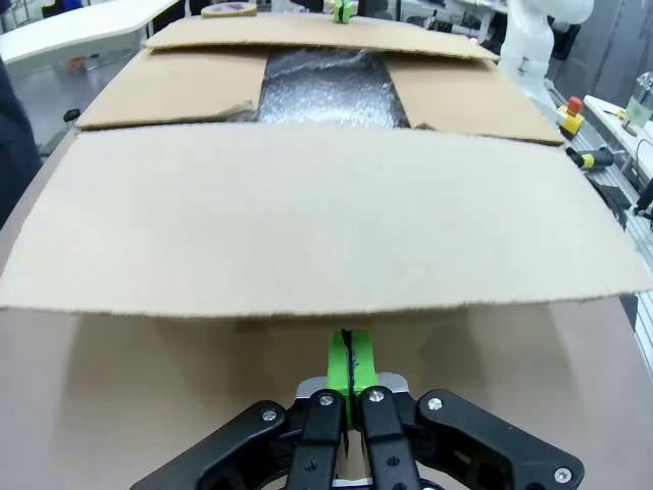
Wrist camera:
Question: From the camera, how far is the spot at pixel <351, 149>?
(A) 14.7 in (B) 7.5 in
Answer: B

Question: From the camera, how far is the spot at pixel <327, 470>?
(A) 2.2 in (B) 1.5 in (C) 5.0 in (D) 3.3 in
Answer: D

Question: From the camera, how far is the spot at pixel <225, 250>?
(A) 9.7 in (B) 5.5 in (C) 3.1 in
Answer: B

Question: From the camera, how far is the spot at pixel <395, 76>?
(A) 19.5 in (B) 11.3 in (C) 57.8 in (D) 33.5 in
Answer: B

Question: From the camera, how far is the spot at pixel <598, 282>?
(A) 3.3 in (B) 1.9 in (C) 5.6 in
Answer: C

